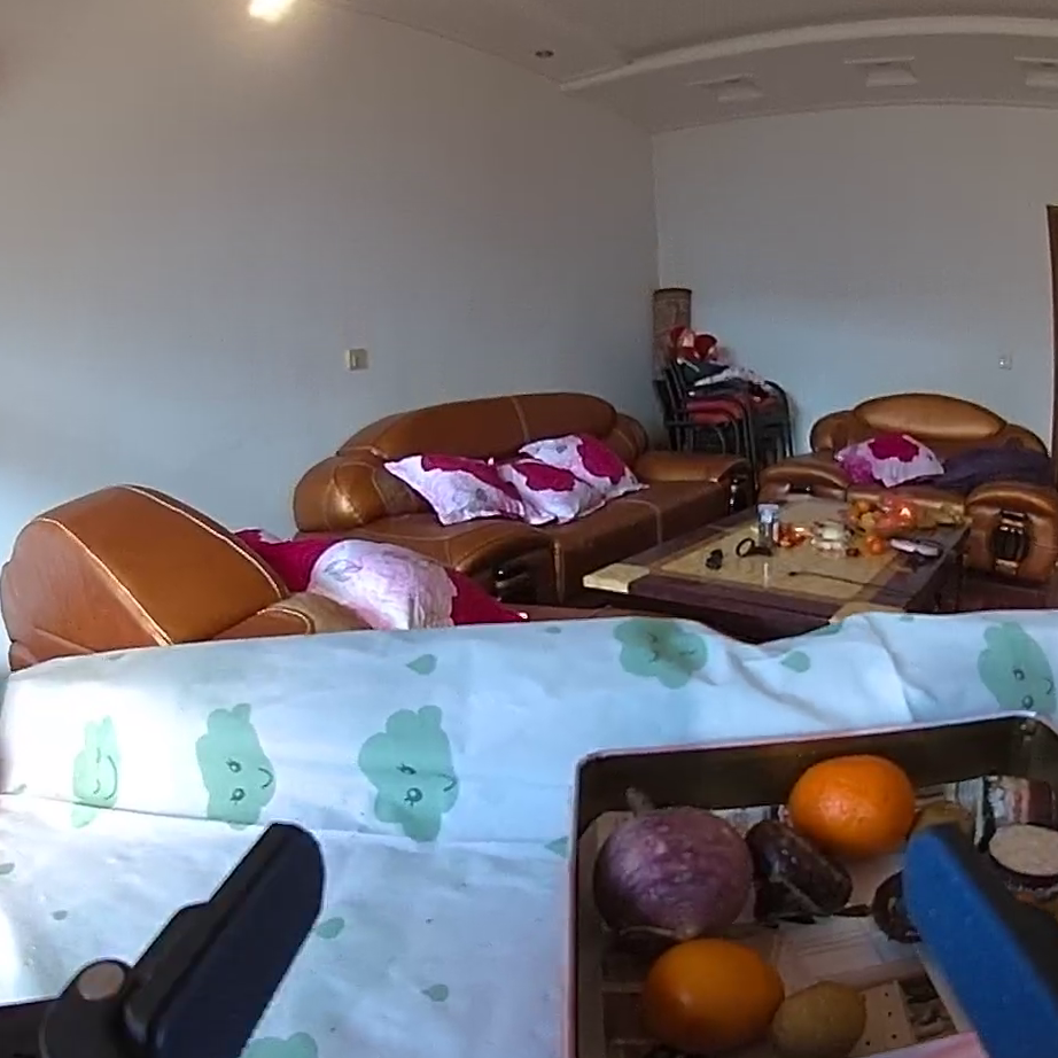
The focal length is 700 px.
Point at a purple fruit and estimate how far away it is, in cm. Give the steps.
Position in the image: (673, 873)
Edges: (594, 874), (752, 874)
Span in pixels = 752 - 594 = 158 px
Physical span ≈ 4.9 cm
Distance from the camera = focal length * physical span / span in pixels = 700 * 4.9 / 158 = 21.7 cm
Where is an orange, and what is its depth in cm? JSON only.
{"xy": [710, 992], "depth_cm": 17.0}
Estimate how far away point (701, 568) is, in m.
1.79
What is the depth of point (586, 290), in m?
3.83
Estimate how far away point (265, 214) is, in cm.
212.2
